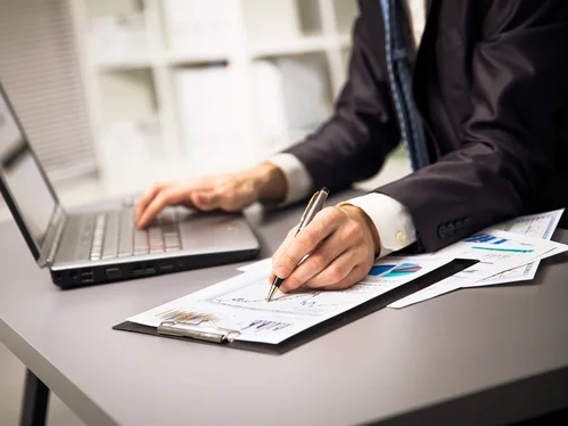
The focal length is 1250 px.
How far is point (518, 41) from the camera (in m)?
1.26
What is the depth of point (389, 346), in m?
1.00
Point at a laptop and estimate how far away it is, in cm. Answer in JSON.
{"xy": [84, 231], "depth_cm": 138.6}
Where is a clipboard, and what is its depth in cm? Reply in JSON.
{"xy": [301, 337], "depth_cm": 102.9}
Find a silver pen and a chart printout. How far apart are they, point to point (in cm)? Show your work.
Silver pen: pixel (303, 223), depth ~ 116.5 cm
Chart printout: pixel (282, 309), depth ~ 108.3 cm
Difference across the image ~ 7.6 cm
Depth difference = 116.5 - 108.3 = 8.2 cm
Straight-line distance = sqrt(difference across the image**2 + depth difference**2) = sqrt(7.6**2 + 8.2**2) = 11.2 cm
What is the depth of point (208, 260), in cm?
124.9
